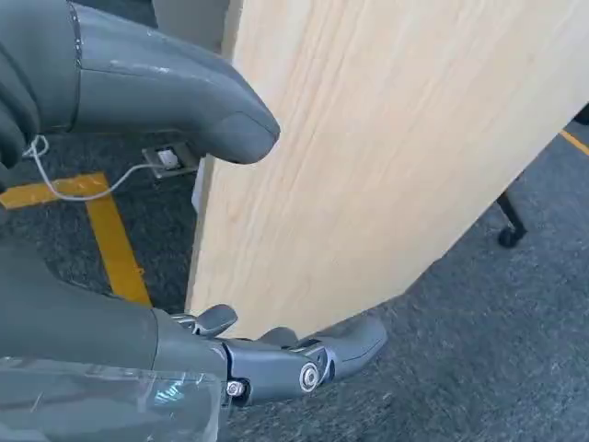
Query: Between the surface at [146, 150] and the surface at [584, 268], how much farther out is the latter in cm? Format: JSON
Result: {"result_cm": 15}
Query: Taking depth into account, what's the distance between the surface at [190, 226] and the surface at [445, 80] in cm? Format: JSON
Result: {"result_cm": 65}
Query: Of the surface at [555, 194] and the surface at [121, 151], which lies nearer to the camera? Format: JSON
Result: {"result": "surface at [121, 151]"}
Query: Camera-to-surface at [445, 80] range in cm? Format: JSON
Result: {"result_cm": 36}
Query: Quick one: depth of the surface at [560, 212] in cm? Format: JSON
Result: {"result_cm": 126}
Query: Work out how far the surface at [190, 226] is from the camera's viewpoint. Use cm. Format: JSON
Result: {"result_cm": 88}
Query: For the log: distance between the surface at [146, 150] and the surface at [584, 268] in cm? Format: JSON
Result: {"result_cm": 123}
